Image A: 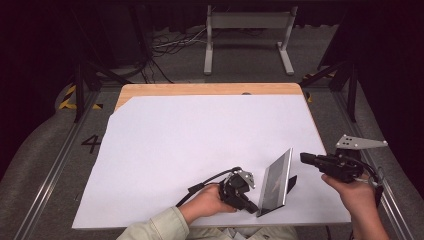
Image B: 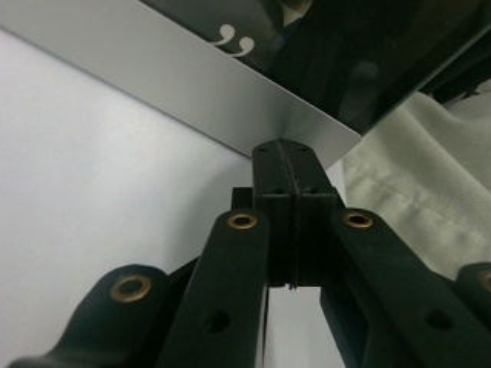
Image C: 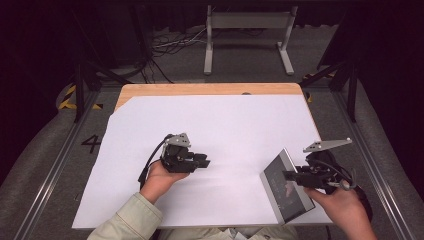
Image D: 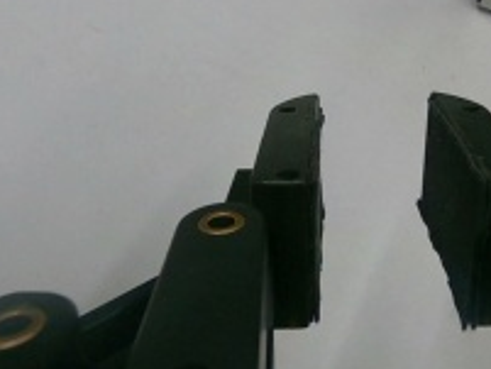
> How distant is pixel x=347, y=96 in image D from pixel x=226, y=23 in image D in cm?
5.7
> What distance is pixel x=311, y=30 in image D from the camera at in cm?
22.0
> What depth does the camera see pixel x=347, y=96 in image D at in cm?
20.4
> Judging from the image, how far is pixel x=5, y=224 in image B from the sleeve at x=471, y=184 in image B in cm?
17.6
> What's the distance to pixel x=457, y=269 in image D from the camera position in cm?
8.6
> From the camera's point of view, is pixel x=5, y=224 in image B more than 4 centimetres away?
yep
